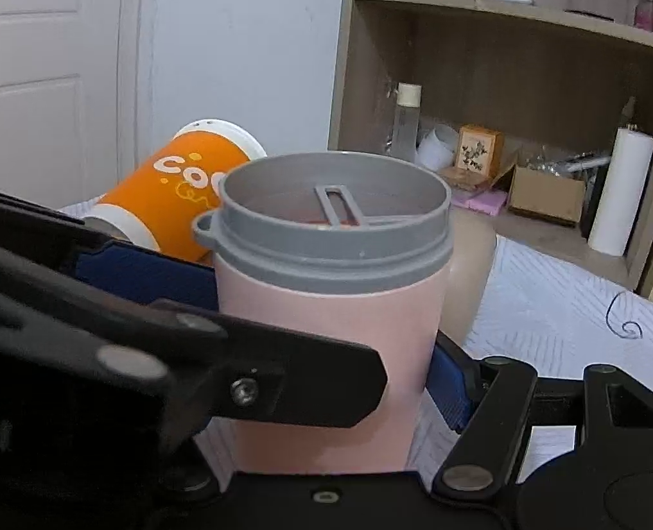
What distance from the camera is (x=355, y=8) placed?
0.63m

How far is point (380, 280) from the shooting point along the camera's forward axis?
90 millimetres

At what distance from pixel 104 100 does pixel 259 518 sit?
1.44 m

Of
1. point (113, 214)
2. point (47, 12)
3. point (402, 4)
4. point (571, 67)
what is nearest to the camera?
point (113, 214)

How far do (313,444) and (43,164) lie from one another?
52.53 inches

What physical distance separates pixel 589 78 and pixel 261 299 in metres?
0.85

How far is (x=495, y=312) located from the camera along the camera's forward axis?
0.28m

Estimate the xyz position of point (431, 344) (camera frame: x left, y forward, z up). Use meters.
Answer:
(-0.025, 0.111, -0.019)

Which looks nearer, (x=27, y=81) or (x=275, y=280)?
(x=275, y=280)

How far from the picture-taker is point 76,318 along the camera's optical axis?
51 mm

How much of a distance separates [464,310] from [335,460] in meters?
0.13

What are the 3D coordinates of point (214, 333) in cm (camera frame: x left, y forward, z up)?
(1.6, 6.7, -1.0)

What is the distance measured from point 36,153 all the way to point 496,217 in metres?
1.16

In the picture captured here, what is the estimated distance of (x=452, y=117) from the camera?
868 mm

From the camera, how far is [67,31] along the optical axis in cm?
104.3

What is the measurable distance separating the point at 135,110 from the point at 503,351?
55.11 inches

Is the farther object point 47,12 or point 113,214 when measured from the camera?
point 47,12

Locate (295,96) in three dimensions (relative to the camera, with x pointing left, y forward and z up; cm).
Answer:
(7.7, 112.7, 41.5)

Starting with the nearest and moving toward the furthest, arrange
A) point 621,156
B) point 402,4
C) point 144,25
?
point 621,156, point 402,4, point 144,25

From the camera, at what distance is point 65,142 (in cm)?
117.8

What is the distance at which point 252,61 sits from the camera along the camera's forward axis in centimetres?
115.1

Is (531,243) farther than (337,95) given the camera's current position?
No

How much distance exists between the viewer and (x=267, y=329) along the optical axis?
78 millimetres
